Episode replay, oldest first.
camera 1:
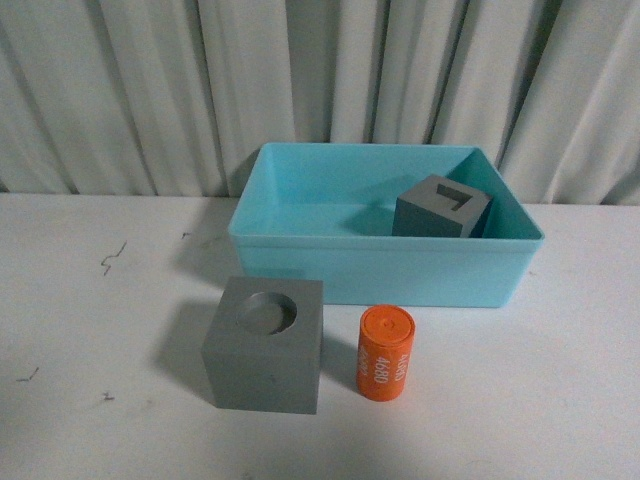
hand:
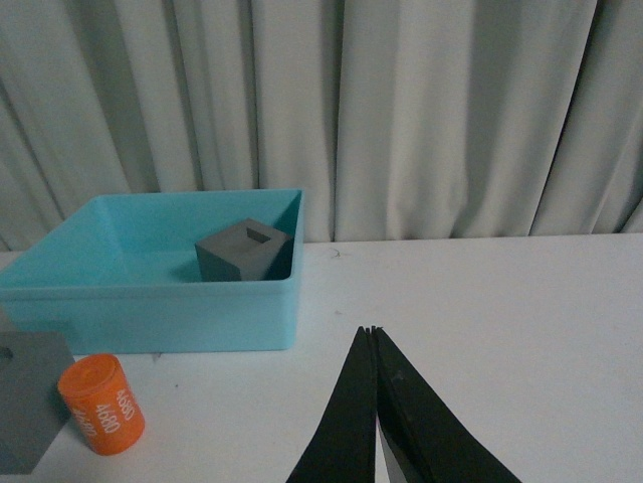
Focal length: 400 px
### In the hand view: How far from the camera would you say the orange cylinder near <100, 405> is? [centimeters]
Approximately 31.9 centimeters

